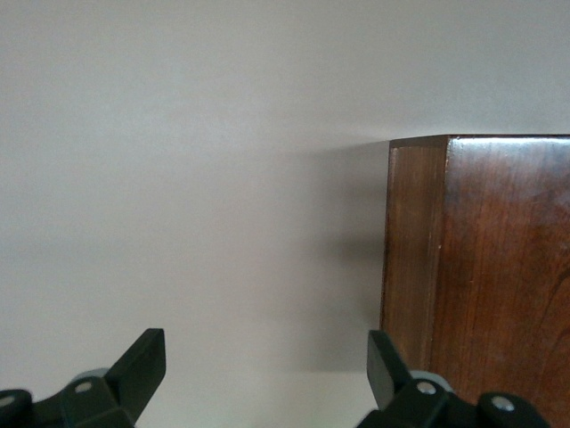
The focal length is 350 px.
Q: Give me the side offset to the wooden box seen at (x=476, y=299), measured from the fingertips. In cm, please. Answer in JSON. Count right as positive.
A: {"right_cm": 21.2}
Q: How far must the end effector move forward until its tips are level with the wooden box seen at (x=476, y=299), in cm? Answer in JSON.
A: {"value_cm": 20.1}
